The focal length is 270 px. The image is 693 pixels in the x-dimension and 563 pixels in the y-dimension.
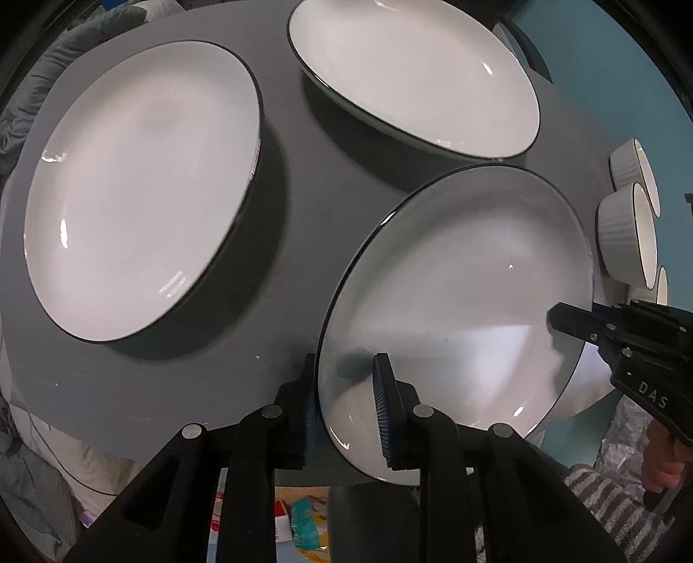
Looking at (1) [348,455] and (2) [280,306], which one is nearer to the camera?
(1) [348,455]

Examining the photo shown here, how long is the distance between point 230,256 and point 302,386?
8.1cm

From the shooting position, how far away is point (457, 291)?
12.5 cm

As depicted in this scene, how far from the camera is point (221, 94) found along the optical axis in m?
0.120

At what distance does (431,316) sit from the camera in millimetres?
125

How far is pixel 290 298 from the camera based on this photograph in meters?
0.138

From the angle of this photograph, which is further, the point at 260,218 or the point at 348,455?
the point at 260,218

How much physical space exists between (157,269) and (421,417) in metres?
0.144

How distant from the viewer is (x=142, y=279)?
118mm

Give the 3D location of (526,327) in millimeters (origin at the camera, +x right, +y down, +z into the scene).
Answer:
(114, 22, 134)

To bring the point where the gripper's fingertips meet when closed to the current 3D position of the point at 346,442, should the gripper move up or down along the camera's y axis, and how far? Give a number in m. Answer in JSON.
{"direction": "down", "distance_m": 0.038}

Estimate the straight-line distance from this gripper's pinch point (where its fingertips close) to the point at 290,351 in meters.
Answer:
0.030

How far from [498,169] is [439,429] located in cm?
10.4

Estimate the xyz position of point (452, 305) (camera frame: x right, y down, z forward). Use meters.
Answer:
(0.056, 0.007, 0.126)

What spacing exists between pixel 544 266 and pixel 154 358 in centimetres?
23.9

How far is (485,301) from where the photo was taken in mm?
128

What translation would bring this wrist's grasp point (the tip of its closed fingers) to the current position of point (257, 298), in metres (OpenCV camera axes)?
(-0.045, -0.031, 0.005)

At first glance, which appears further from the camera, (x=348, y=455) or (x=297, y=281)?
(x=297, y=281)

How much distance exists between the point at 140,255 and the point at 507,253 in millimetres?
208

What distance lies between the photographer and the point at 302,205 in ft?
0.445

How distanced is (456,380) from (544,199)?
111 millimetres

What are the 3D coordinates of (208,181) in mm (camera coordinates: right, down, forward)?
(-73, -60, 123)

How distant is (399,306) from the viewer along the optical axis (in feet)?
0.397

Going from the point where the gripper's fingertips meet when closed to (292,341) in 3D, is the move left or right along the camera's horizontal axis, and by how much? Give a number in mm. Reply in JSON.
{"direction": "left", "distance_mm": 27}

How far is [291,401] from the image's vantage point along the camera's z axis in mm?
83
